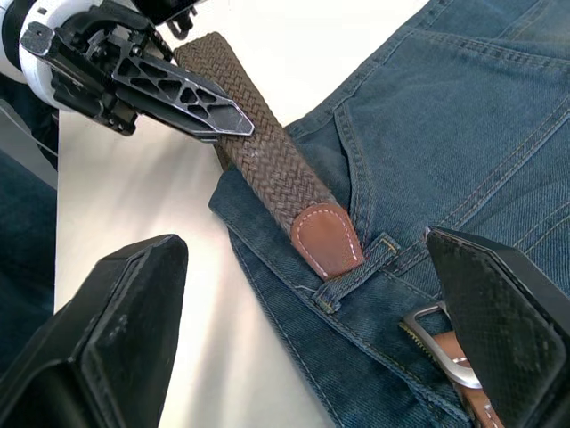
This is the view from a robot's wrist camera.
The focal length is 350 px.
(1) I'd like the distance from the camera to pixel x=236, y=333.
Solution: Roughly 19.9 cm.
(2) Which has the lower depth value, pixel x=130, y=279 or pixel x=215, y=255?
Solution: Pixel x=130, y=279.
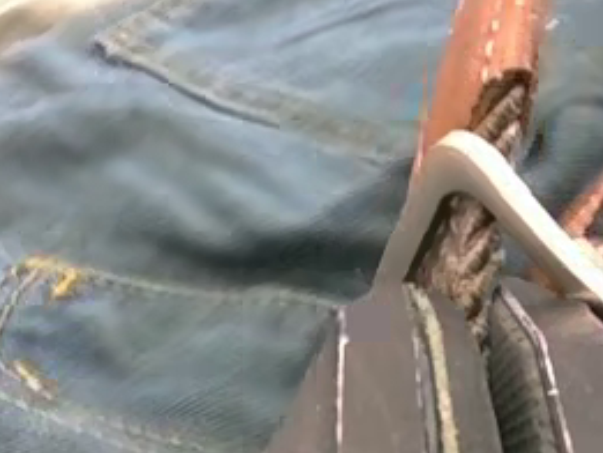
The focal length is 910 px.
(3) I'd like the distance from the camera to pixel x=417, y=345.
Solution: Roughly 7.4 cm.
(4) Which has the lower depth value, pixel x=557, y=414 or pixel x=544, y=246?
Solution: Pixel x=557, y=414.
